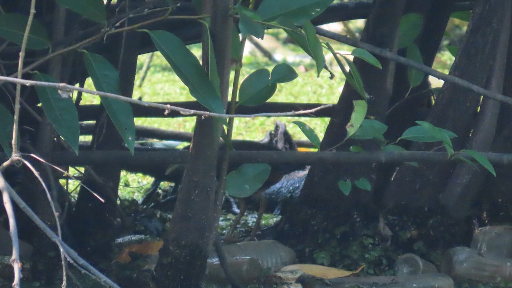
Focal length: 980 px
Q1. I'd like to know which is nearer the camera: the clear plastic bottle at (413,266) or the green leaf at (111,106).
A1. the green leaf

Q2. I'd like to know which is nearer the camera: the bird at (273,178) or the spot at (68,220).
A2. the spot at (68,220)

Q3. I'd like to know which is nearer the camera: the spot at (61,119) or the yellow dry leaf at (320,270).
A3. the spot at (61,119)

